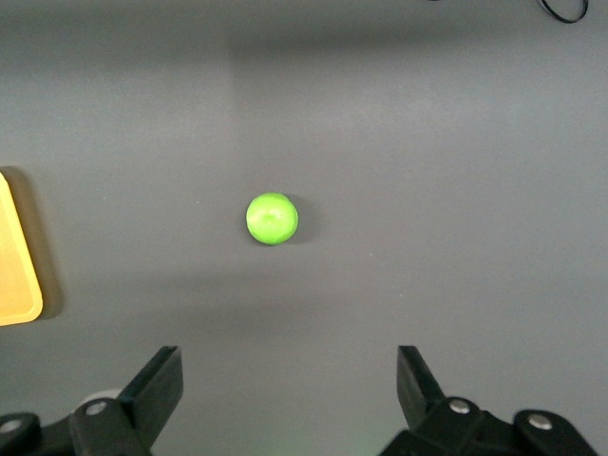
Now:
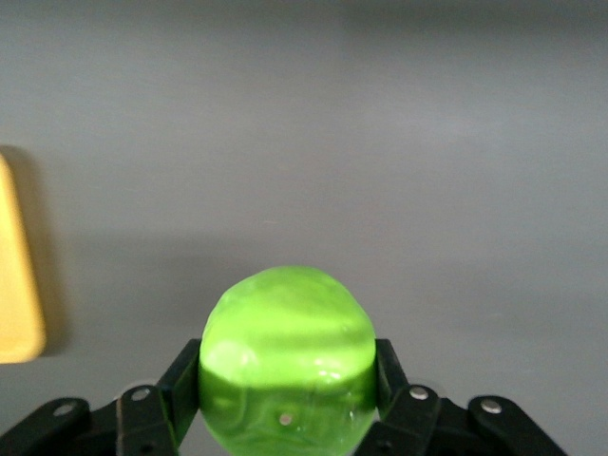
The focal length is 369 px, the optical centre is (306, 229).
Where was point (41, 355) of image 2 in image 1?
[44, 318]
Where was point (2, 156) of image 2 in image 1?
[3, 174]
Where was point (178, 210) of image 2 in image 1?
[130, 201]
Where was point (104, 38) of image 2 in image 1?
[66, 86]
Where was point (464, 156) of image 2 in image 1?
[325, 142]
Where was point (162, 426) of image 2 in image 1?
on the gripper
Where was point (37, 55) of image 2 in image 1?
[23, 102]
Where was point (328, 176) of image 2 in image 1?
[232, 166]
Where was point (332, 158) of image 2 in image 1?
[232, 153]
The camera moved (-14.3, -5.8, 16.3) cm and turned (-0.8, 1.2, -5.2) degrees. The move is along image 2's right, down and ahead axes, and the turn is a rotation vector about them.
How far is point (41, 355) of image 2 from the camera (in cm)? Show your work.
Same point in image 1: (44, 318)
Lens distortion: small
Without the rotation = (44, 318) rotated by (0.8, -1.2, 5.2) degrees = (26, 289)
Shift in y = 289 - 355 = -66 px
Pixels from centre = 289 - 229 = 60 px
Depth = (focal length * move down - pixels from centre * move ahead) / shift = (369 * (-5.8) - 60 * 16.3) / (-66) = (-2140.2 - 978) / (-66) = -3118.2 / (-66) = 47.2 cm
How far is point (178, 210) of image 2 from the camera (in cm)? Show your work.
Same point in image 1: (130, 201)
Lens distortion: small
Without the rotation = (130, 201) rotated by (0.8, -1.2, 5.2) degrees = (124, 179)
Shift in x = 124 - 178 = -54 px
Pixels from centre = 124 - 306 = -182 px
Depth = (focal length * move right - pixels from centre * move ahead) / shift = (369 * (-14.3) - (-182) * 16.3) / (-54) = (-5276.7 - (-2966.6)) / (-54) = -2310.1 / (-54) = 42.8 cm
